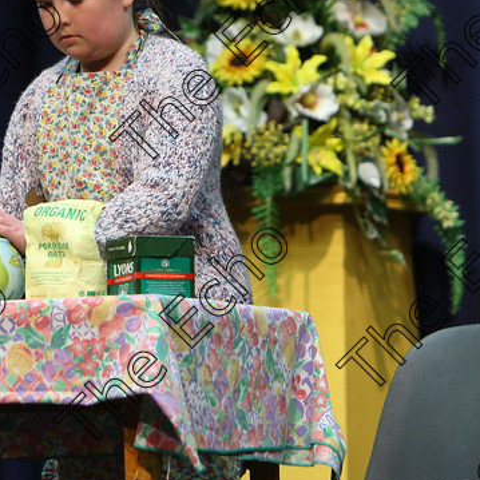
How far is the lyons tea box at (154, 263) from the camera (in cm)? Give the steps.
Opposite edges: (105, 265), (194, 265)
Real size ≈ 15.0 cm
Size in pixels = 194 - 105 = 89 px
Focal length ≈ 6880 px
Depth = focal length × real size / size in pixels = 6880 × 15.0 / 89 = 1159.6 cm
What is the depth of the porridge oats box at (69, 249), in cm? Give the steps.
Opposite edges: (66, 199), (65, 298)
Real size ≈ 16.8 cm
Size in pixels = √((66 - 65)² + (298 - 199)²) = 99 px
Depth = focal length × real size / size in pixels = 6880 × 16.8 / 99 = 1167.5 cm
